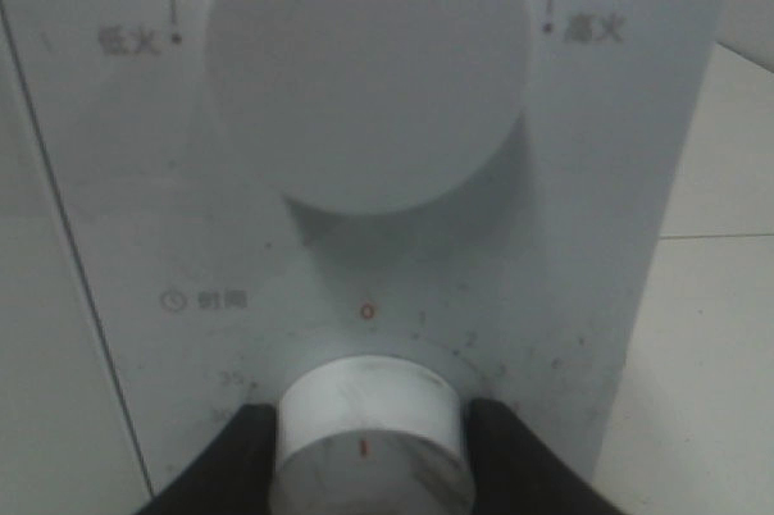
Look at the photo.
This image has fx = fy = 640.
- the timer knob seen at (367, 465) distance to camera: 0.107 meters
